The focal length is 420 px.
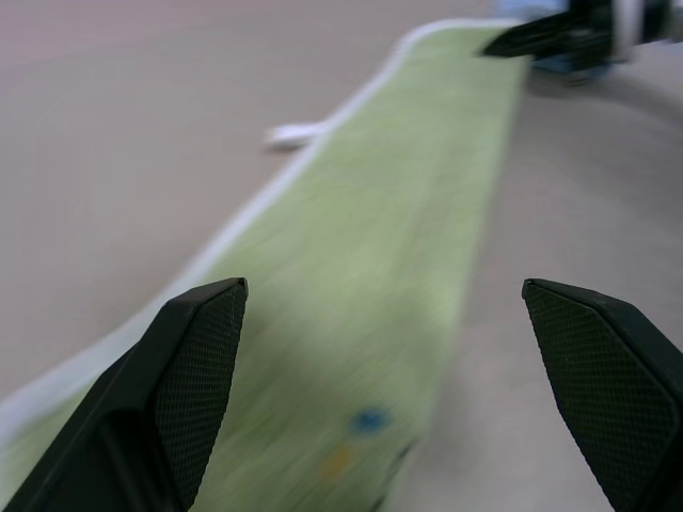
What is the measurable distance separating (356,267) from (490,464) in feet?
0.306

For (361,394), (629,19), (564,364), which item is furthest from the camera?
(629,19)

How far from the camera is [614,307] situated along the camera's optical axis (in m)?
0.076

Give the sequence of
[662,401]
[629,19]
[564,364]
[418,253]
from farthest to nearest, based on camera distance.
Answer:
[629,19] > [418,253] > [564,364] > [662,401]

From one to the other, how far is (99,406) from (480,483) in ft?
0.376

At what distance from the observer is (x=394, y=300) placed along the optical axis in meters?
0.177

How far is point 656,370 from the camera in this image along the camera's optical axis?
6.2 centimetres

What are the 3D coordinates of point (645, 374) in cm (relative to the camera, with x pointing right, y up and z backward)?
(4.6, -1.8, -6.3)

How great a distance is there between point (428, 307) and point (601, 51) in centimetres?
30.3

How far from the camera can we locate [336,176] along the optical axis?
0.778 feet

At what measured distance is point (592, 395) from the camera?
76 mm

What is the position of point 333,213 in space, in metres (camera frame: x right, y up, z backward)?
(-0.004, 0.022, -0.215)

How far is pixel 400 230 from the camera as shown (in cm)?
20.9

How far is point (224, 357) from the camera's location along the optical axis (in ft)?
0.288

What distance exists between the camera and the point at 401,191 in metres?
0.231

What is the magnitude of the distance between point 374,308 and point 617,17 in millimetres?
322

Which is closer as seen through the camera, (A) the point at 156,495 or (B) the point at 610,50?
(A) the point at 156,495

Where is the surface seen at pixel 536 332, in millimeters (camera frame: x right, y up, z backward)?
(46, -18, -99)

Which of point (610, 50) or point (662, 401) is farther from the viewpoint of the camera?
point (610, 50)

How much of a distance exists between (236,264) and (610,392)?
14.9 cm

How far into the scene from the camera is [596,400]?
0.075m

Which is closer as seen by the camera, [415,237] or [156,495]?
[156,495]

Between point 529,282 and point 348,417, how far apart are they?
0.238 feet
